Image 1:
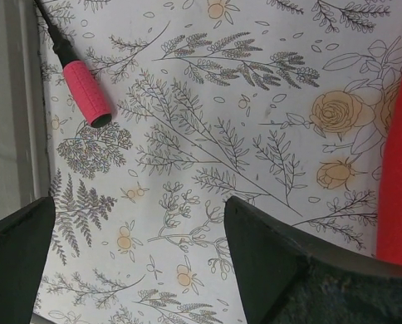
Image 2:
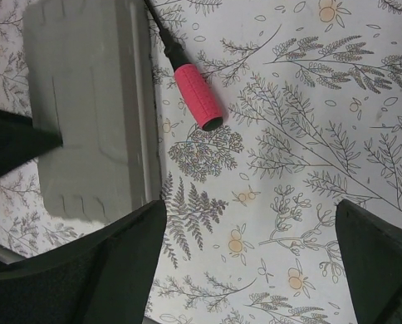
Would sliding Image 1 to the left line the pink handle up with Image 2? no
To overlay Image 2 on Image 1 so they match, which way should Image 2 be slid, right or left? left
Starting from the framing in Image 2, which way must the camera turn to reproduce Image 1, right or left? right
